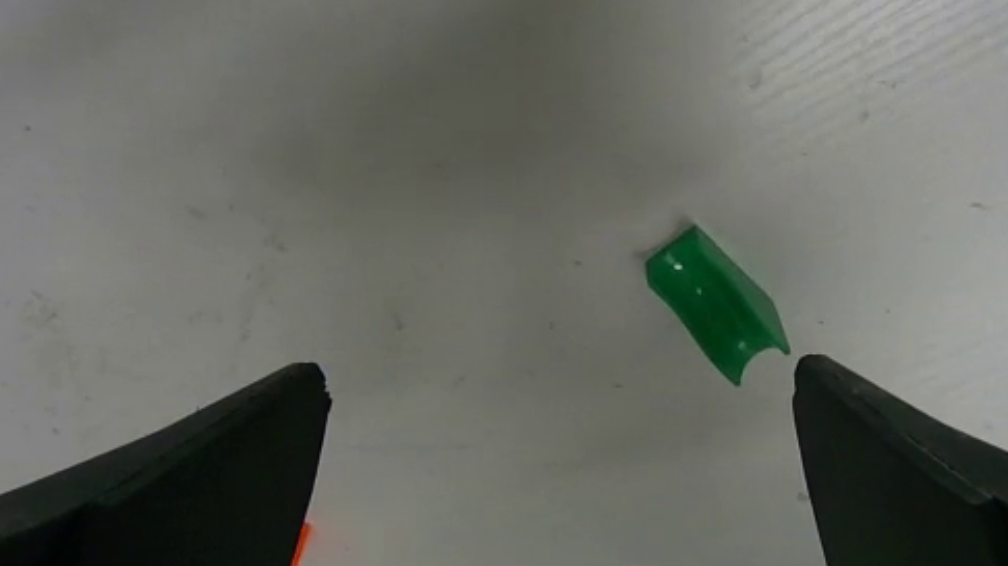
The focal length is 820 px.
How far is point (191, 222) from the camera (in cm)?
18.6
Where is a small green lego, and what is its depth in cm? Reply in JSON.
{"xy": [729, 314], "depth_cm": 18.8}
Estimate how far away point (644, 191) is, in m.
0.18
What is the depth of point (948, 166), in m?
0.18
